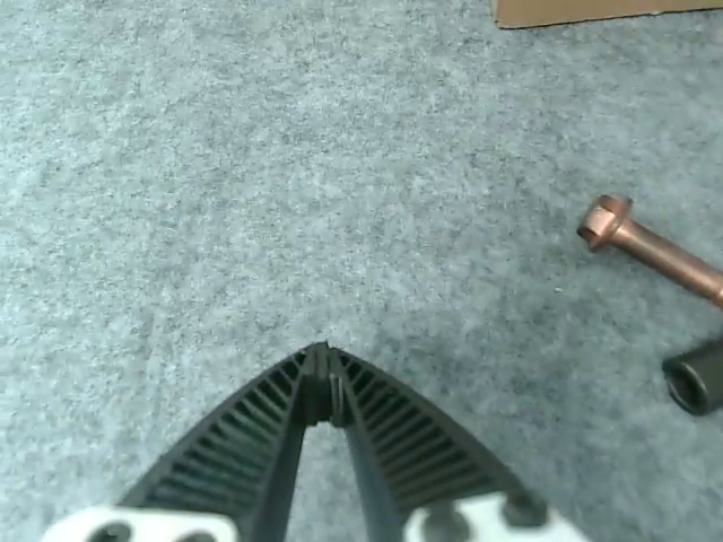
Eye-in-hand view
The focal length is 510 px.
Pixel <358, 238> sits 186 mm from the camera.
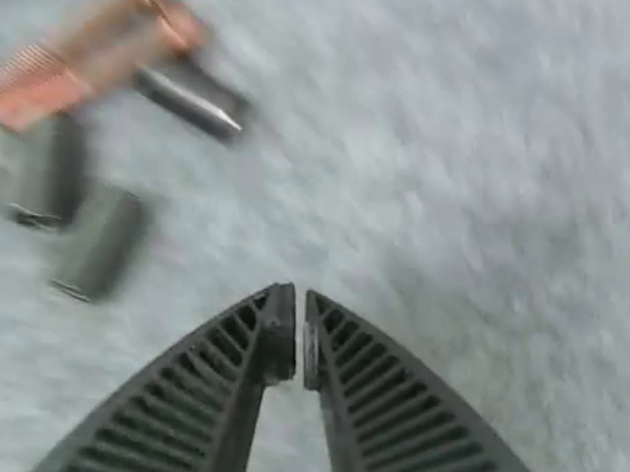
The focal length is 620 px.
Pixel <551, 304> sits 222 mm from the camera.
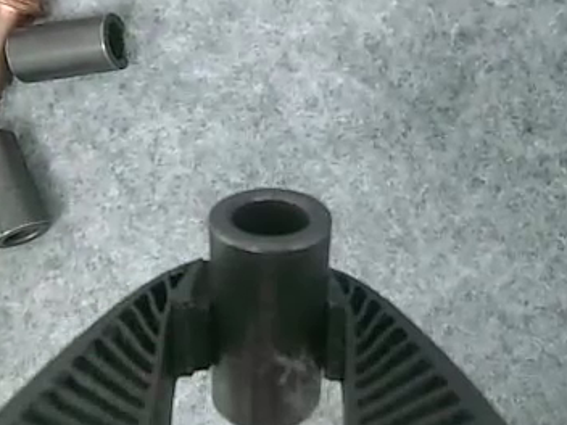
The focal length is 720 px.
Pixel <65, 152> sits 237 mm from the camera.
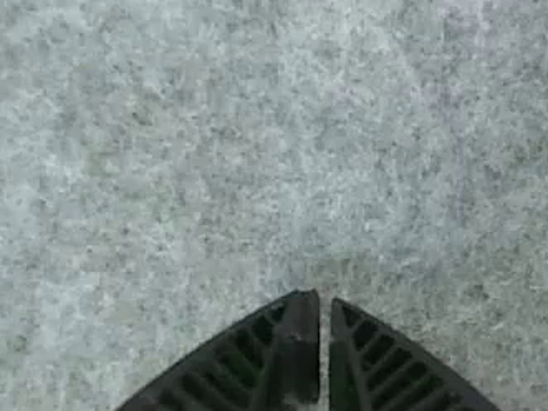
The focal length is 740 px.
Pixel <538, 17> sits 141 mm from the camera.
